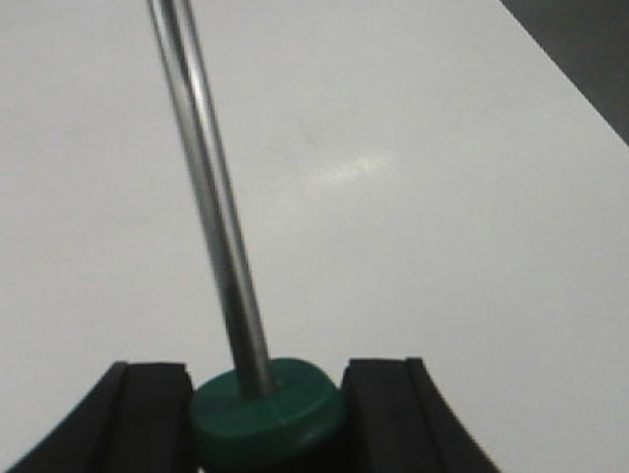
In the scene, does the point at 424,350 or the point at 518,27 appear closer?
the point at 424,350

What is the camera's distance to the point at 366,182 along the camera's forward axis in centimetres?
57.8

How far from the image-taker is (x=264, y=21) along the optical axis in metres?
0.666

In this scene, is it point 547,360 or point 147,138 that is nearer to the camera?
point 547,360

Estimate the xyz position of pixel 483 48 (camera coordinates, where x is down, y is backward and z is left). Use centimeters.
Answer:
(-19.0, -70.8, -16.9)

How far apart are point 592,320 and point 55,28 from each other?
0.513m

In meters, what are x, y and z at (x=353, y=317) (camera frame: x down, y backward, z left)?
(0.059, -0.503, -0.028)

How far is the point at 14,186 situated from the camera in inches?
20.02

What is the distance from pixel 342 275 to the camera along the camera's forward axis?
521mm

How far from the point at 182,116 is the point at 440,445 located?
0.209ft

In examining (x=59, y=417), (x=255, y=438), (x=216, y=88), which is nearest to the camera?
(x=255, y=438)

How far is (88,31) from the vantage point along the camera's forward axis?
0.612 metres

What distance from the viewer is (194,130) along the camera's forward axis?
110 millimetres

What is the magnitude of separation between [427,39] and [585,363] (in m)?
0.350

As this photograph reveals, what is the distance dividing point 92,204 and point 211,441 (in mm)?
444

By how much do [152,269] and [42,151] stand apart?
139 millimetres

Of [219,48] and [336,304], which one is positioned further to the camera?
[219,48]

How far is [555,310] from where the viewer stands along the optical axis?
54.1 centimetres

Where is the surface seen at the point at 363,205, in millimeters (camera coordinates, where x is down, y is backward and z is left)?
(-25, -562, -40)

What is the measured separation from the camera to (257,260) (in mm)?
508

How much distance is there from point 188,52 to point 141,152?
0.458 metres

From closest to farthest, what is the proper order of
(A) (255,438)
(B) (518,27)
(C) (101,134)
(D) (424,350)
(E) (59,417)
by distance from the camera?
(A) (255,438) < (E) (59,417) < (D) (424,350) < (C) (101,134) < (B) (518,27)

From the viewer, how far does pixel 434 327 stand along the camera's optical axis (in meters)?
0.512
